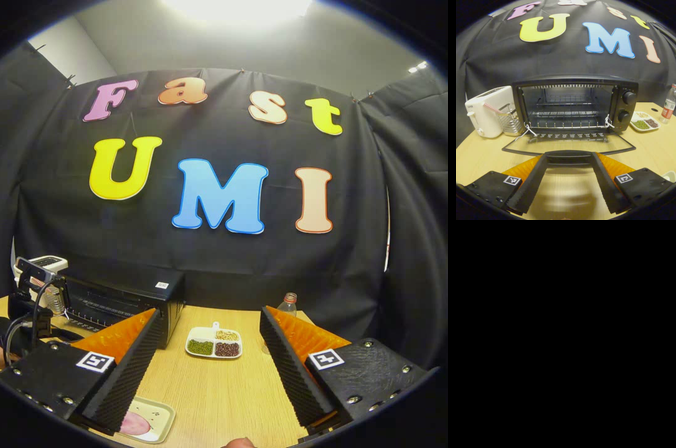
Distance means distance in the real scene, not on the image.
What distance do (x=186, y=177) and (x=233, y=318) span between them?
0.624 metres

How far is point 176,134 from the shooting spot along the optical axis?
77.6 centimetres

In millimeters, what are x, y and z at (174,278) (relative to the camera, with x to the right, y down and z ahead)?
(-141, 177, 539)

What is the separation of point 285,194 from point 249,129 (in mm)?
364

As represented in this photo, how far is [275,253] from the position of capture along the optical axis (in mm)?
742

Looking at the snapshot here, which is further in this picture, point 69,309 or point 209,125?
point 209,125

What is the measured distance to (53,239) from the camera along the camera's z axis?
691 mm

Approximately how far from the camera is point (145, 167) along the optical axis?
0.741m

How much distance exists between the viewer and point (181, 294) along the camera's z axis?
1.895ft

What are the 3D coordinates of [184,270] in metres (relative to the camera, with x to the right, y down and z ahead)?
(-0.147, 0.198, 0.722)

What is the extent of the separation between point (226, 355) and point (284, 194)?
669mm

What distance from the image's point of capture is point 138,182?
73.4 centimetres

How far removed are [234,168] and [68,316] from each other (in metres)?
0.852

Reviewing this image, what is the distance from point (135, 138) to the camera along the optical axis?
76.8cm

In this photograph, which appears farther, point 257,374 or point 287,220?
point 287,220

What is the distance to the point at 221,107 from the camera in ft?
2.659

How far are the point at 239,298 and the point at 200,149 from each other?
27.47 inches

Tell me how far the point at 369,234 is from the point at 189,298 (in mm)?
852

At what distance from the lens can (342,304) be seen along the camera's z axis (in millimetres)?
716

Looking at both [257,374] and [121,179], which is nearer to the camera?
[257,374]

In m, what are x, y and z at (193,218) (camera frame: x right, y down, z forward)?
(-0.113, -0.022, 0.730)
